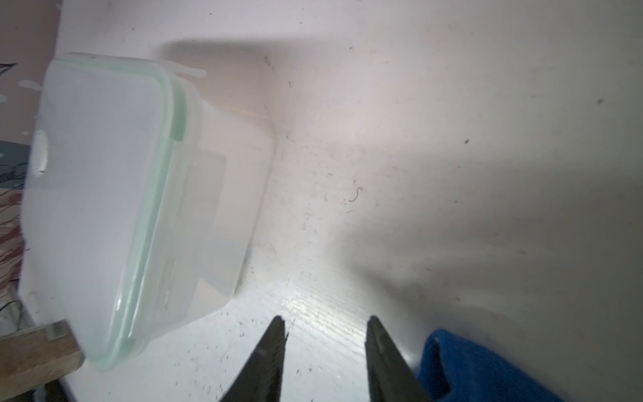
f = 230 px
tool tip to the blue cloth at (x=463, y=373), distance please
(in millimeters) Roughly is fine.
It measures 60 mm.
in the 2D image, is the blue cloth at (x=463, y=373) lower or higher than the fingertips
In the 2D image, the blue cloth at (x=463, y=373) appears lower than the fingertips.
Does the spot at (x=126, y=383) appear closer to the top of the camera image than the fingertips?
No.
